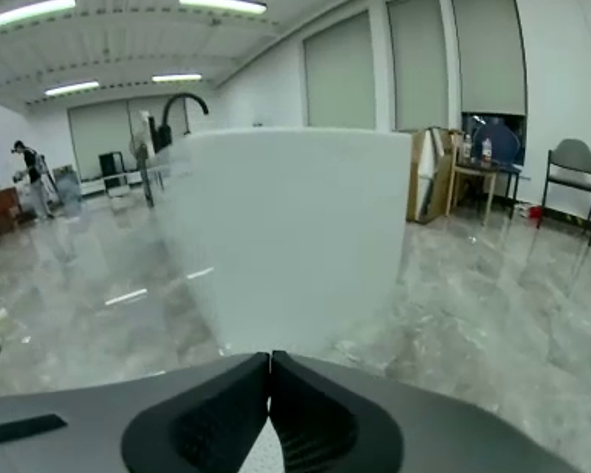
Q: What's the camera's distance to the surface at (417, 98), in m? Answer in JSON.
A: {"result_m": 2.62}
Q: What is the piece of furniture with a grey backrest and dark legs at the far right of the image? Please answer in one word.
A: Chair
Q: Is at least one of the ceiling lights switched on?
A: Yes, several ceiling lights are switched on.
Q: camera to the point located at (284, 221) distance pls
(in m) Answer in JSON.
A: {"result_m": 0.47}
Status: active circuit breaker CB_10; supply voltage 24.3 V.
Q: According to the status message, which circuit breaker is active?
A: The active circuit breaker is CB_10.
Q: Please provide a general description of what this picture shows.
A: The picture shows a spacious indoor room with a glossy marbled floor, a large white block-like structure in the centre, furniture along the right side, and a person in the background on the left.
